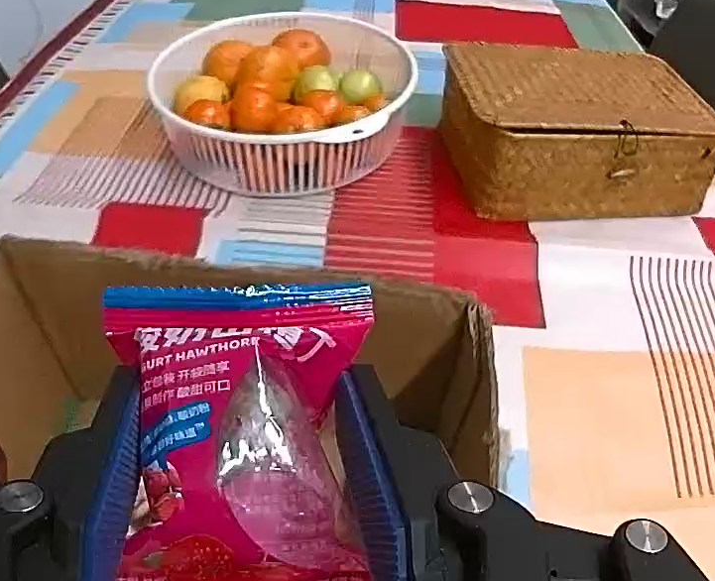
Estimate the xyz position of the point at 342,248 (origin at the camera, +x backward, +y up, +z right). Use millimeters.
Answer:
(-495, 34, -12)

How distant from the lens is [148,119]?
0.625 metres

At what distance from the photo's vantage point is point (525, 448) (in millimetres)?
382

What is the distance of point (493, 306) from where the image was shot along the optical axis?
0.462 m

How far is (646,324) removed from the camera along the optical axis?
0.453 m

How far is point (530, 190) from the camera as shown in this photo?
504mm

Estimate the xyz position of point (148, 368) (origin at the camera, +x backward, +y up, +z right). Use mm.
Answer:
(-116, -16, -41)

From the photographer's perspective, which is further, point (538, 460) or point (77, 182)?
point (77, 182)

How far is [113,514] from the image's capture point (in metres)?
0.082

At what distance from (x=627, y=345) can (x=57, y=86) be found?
2.291 feet

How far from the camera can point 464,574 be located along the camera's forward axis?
0.076 m

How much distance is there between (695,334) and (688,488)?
0.139 meters

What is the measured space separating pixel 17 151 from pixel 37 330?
0.364 meters

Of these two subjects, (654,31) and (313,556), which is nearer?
(313,556)

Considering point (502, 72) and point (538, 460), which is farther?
point (502, 72)

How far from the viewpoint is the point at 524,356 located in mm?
432

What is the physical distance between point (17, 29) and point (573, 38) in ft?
4.510

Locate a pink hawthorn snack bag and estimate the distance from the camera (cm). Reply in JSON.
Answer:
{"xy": [245, 427], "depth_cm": 11.2}
